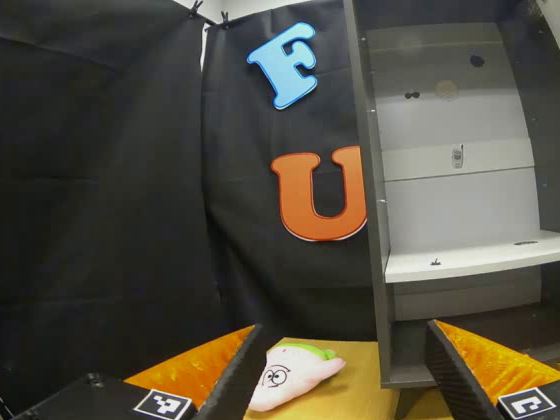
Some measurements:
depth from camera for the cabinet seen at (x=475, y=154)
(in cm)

58.6 cm

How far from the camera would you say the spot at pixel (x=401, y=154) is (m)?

0.649 m

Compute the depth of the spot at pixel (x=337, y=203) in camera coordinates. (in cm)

85.7 cm

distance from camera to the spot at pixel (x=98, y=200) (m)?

0.773 m

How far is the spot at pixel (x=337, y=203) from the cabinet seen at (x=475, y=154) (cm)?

39.3 cm

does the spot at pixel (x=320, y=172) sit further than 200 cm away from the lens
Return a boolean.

false

